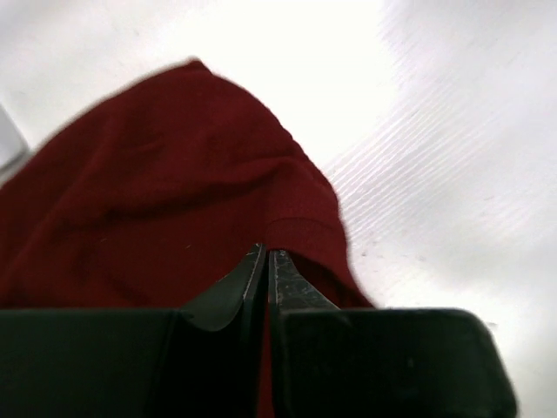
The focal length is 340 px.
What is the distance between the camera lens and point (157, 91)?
184 millimetres

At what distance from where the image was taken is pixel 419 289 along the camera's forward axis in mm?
194

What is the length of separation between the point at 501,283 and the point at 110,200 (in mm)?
219

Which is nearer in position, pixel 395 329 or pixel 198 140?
pixel 395 329

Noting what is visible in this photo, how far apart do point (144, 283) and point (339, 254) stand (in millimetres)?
104

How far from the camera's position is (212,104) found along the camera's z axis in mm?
185

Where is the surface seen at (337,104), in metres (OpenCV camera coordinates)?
(0.033, -0.064, 0.200)

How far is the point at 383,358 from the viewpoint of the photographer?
31 millimetres

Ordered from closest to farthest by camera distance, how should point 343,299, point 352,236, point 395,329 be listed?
1. point 395,329
2. point 343,299
3. point 352,236

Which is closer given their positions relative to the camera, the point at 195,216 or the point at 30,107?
the point at 195,216

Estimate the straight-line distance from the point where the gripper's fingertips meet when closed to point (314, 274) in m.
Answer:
0.033

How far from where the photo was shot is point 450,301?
0.633ft

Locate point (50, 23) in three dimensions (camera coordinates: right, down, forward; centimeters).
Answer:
(-14.3, -11.8, 21.0)

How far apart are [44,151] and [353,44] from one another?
184 millimetres

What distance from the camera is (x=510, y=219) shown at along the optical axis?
0.632 feet

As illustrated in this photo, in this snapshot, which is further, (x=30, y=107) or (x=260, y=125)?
(x=30, y=107)

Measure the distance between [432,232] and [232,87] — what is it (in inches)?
5.53

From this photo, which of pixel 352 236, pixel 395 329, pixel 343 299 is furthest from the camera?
pixel 352 236

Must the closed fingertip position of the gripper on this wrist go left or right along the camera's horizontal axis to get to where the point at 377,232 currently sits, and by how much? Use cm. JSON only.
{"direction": "right", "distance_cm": 6.1}

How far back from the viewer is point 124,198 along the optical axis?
0.174 m

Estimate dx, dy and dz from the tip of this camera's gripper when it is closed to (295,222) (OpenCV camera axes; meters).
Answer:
(0.013, -0.012, 0.019)

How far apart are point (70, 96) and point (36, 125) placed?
28mm

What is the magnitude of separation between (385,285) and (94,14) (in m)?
0.241

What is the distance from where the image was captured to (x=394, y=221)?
196 mm

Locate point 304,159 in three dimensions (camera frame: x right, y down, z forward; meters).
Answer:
(0.013, -0.030, 0.189)

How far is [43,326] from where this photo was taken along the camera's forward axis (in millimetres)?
33

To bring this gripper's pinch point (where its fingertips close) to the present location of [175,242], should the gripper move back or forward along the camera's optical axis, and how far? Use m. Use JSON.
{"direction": "forward", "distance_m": 0.031}
